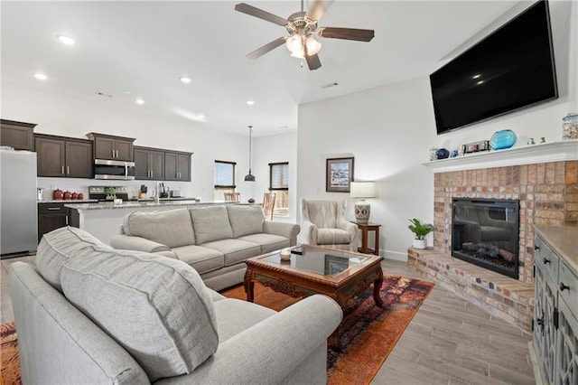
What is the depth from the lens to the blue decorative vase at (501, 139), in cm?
277.7
